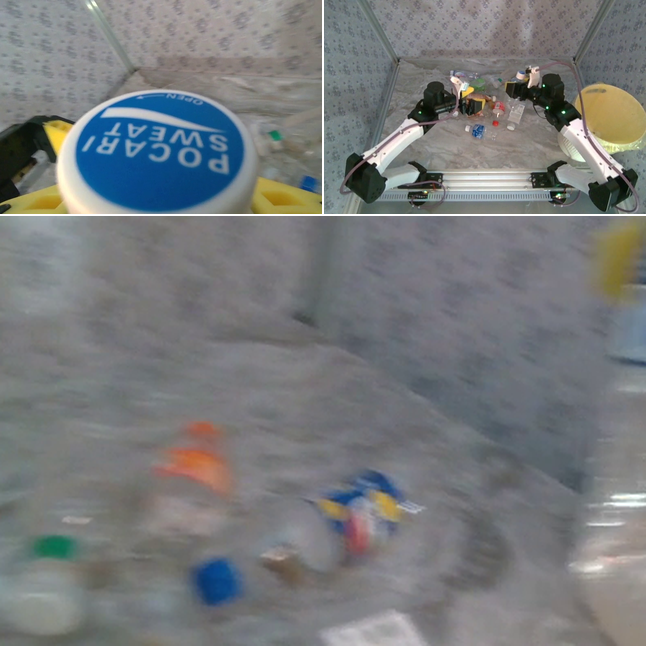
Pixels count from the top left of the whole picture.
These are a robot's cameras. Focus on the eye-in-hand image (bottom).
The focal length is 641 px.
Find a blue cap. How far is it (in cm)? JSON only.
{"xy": [214, 580], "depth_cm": 41.2}
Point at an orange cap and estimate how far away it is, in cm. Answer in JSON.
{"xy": [204, 430], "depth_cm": 54.1}
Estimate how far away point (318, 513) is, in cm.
46.5
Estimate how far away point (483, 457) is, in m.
0.70
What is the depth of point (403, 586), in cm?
51.8
